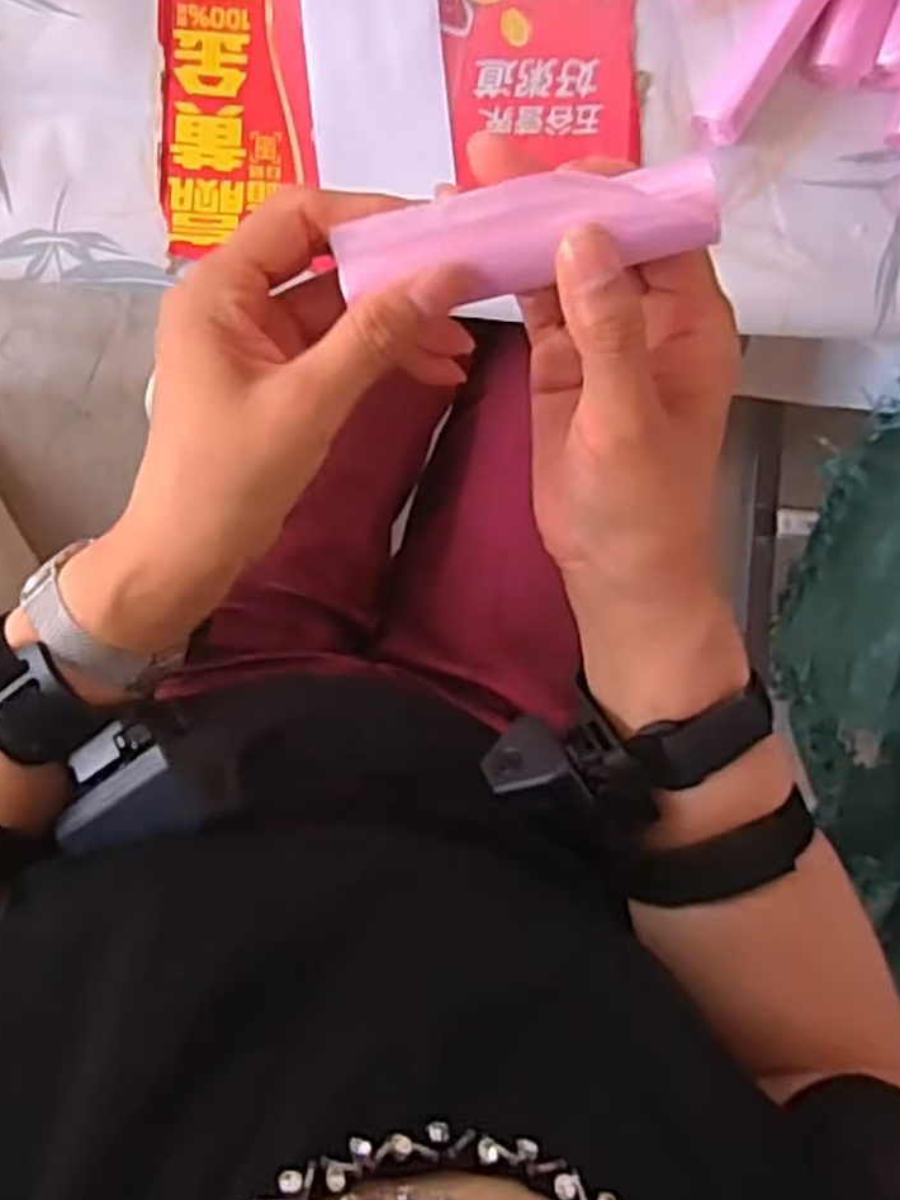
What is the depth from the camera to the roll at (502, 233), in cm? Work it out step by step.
Edge pixels: (339, 282), (716, 188)
True size parallel to the image plane ≈ 11.9 cm
Size in the image = √((716 − 339)² + (282 − 188)²) = 389 px
Focal length ≈ 970 px
Depth = focal length × true size / size in the image = 970 × 11.9 / 389 = 29.7 cm
